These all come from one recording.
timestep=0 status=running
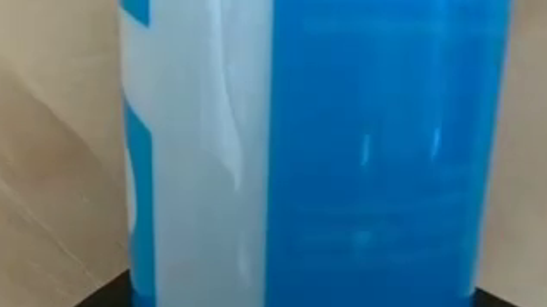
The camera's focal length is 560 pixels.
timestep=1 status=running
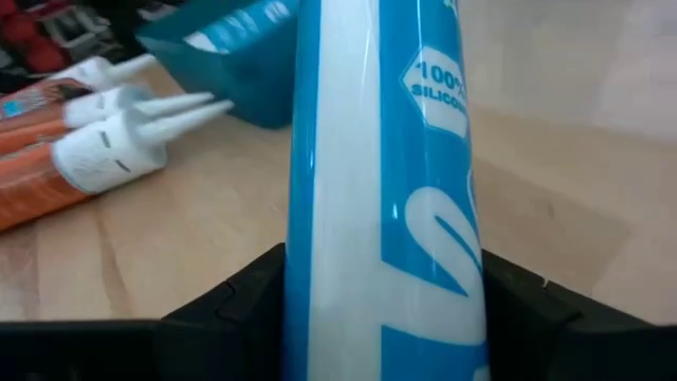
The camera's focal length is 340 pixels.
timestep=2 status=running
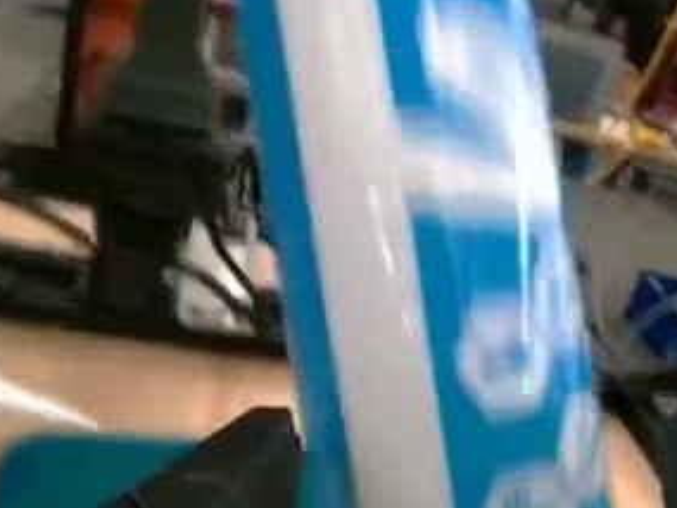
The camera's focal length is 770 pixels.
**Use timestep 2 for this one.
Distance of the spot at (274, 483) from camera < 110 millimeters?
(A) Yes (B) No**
A

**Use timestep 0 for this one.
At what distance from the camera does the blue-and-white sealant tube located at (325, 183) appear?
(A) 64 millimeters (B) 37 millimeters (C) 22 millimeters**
A

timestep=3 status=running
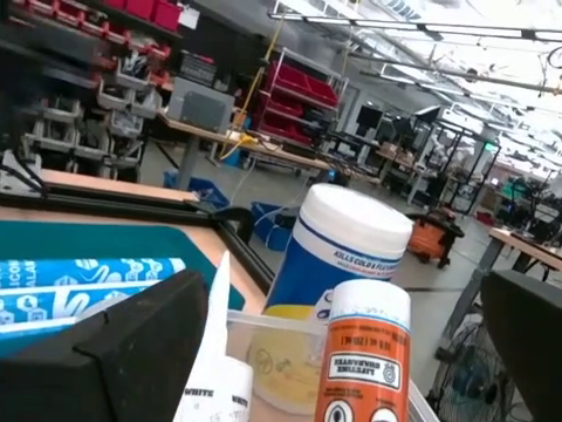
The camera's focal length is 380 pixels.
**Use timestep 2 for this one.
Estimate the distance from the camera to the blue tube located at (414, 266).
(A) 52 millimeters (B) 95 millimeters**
B

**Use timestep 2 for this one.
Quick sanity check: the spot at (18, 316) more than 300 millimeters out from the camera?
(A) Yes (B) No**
A

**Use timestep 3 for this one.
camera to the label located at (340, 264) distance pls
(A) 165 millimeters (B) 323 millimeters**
B

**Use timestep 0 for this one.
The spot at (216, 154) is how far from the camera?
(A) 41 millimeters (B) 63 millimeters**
B

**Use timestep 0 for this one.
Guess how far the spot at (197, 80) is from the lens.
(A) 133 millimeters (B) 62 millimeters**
B

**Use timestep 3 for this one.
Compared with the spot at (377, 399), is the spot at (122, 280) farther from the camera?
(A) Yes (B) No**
A

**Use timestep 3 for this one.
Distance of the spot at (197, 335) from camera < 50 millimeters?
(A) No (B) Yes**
A

